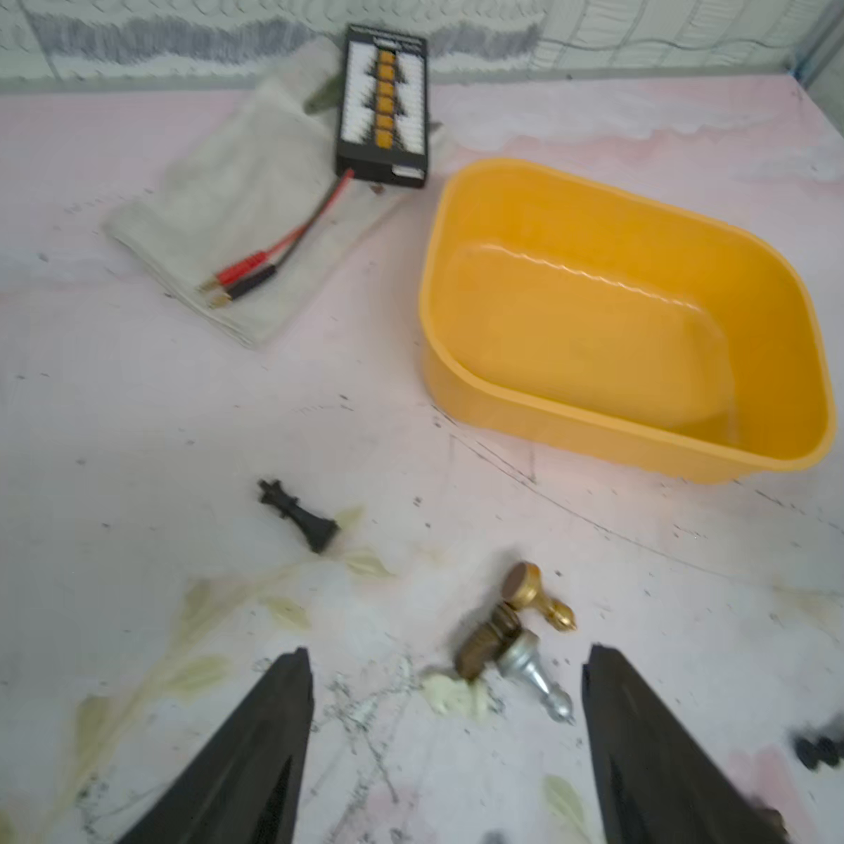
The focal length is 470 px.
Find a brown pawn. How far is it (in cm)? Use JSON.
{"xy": [521, 590], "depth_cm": 23.7}
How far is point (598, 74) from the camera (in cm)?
49.8
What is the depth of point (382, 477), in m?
0.269
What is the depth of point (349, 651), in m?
0.231
